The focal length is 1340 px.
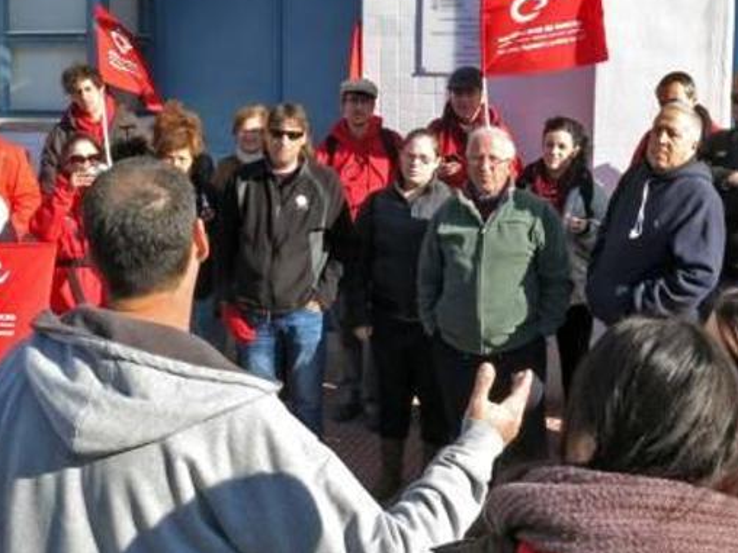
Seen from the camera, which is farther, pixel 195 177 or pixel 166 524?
pixel 195 177

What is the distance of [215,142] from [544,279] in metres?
4.52

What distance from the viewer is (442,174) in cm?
730

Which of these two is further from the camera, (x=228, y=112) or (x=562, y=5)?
(x=228, y=112)

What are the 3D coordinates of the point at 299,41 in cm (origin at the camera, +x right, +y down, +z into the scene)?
(-49, -167, 952)

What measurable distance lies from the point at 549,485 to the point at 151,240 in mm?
880

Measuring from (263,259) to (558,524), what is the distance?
4366mm

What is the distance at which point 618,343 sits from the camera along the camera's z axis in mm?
2164

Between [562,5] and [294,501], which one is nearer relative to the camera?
[294,501]

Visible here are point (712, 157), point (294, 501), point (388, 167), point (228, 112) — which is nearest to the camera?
point (294, 501)

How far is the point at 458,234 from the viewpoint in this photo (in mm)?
5808

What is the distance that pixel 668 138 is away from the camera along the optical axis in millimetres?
5352

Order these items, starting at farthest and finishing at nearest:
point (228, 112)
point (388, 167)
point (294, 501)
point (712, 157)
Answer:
point (228, 112)
point (388, 167)
point (712, 157)
point (294, 501)

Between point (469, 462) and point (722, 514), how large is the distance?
540 mm

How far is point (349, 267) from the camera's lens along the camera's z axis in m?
6.54

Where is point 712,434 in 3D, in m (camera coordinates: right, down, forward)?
(0.55, 0.25, 2.11)

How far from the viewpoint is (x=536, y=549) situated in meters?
2.04

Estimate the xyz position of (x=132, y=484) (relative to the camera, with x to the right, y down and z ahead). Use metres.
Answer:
(-0.41, 0.36, 2.35)

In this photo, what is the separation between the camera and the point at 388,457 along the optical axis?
6.46 metres

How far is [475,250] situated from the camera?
226 inches

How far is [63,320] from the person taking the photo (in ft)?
8.21

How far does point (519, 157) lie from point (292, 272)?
2.26 metres

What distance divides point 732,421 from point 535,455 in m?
3.50
